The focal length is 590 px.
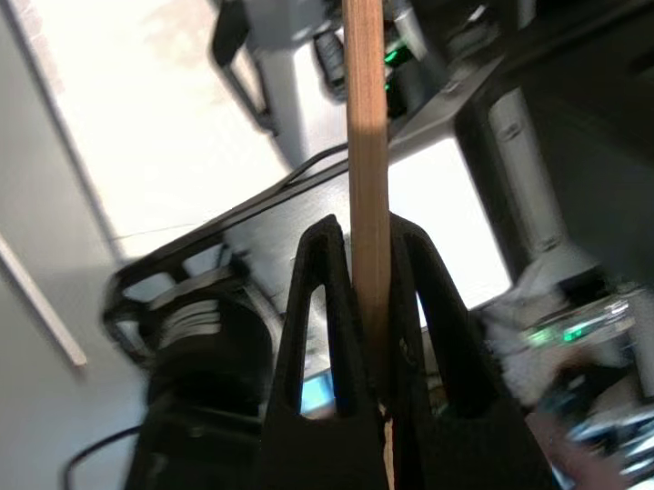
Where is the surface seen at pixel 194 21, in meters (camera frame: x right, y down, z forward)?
(-0.205, -0.339, 0.900)

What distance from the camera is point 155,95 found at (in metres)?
0.96

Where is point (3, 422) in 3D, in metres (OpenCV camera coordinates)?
(-0.266, 0.145, 0.469)

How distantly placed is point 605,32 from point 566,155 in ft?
0.30

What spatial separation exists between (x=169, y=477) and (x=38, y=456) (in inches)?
11.99

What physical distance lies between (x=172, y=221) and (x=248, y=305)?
786 mm

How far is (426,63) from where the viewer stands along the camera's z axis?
75.8 cm

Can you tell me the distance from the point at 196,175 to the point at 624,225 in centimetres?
88.1

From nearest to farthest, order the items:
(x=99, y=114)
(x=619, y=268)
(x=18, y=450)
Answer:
1. (x=619, y=268)
2. (x=18, y=450)
3. (x=99, y=114)

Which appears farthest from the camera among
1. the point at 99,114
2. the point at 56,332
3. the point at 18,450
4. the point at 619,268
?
the point at 99,114

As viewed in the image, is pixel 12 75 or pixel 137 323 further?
pixel 12 75

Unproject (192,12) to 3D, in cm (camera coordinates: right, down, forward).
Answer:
(-20.6, -34.9, 89.2)

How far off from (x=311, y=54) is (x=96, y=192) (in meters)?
0.56

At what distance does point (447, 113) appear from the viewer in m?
0.38

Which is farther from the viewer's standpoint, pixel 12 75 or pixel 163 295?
pixel 12 75

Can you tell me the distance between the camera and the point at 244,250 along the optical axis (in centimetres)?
41.0

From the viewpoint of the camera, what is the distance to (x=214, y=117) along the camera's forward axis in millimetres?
1014

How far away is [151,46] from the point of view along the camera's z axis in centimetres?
91.1

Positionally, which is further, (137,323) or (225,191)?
(225,191)

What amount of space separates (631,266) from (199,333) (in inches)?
9.97

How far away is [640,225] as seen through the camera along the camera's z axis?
29.0cm

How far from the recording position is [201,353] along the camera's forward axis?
35.3 centimetres

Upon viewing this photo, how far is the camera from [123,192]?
3.518 feet
